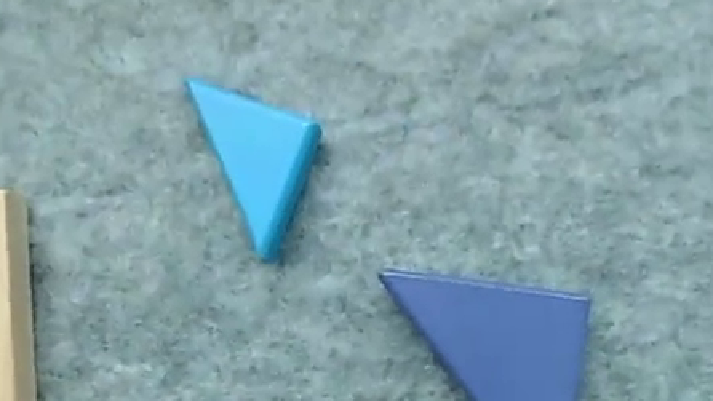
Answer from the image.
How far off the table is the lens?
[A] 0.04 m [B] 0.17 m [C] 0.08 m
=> [B] 0.17 m
